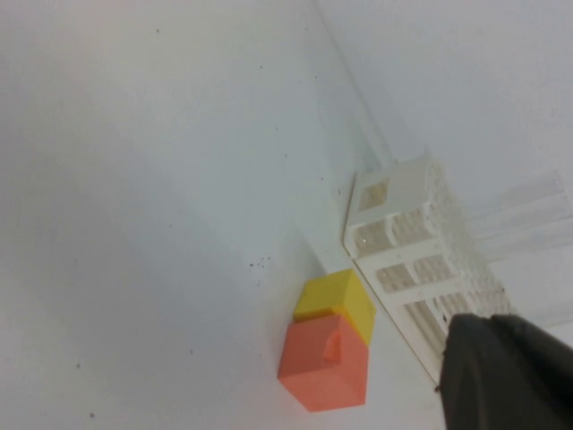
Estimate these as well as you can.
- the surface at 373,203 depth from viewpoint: 44cm
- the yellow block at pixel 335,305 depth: 31cm
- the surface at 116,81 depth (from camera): 27cm
